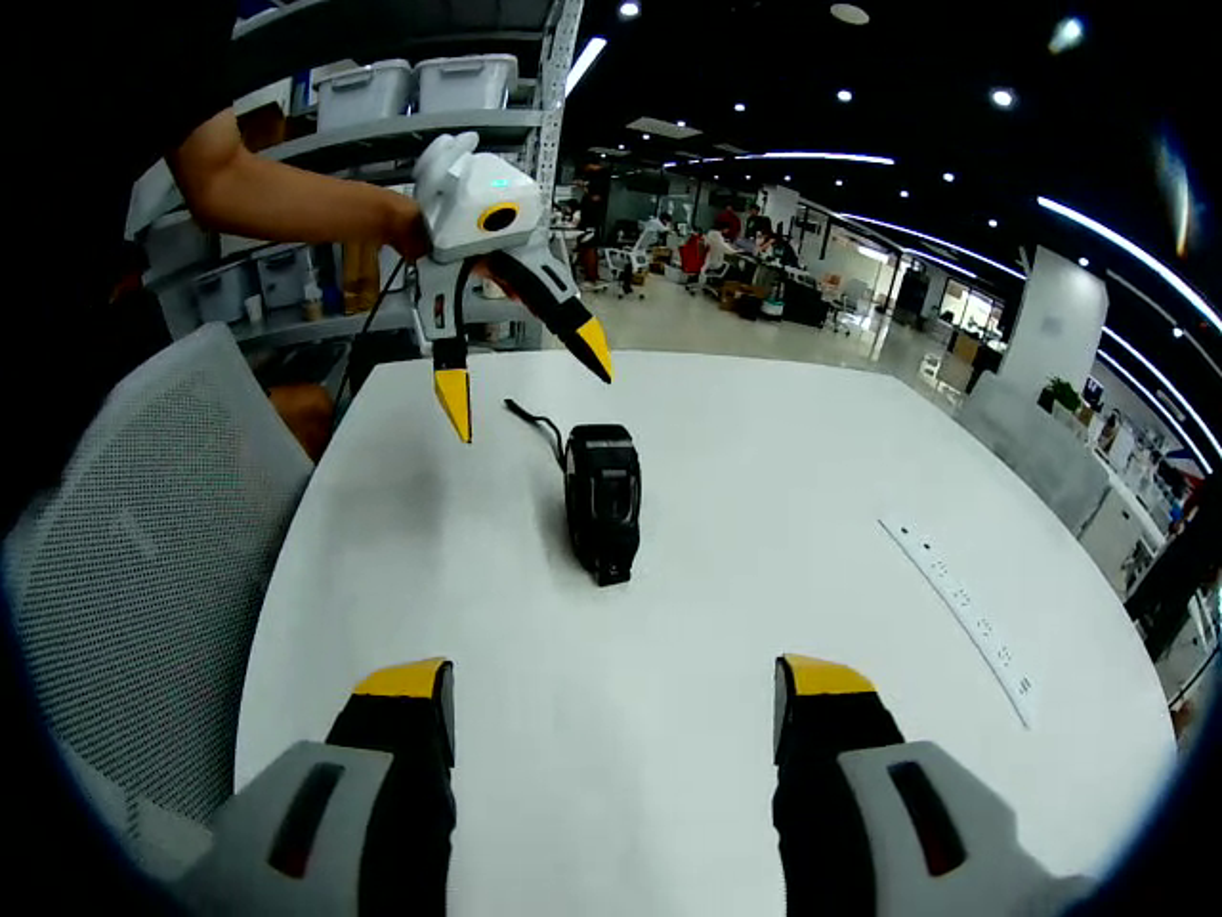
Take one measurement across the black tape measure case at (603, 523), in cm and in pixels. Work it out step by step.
Physical size ≈ 11.1 cm
Edge pixels: (603, 425), (603, 585)
Apparent size = 585 - 425 = 160 px
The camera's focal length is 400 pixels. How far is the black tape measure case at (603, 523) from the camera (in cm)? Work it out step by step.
Depth = focal length · physical size / apparent size = 400 · 11.1 / 160 = 27.8 cm
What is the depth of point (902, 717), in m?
0.194
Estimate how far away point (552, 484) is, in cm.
36.1
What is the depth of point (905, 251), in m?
4.324
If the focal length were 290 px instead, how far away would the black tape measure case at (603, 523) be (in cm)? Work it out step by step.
Depth = focal length · physical size / apparent size = 290 · 11.1 / 160 = 20.1 cm
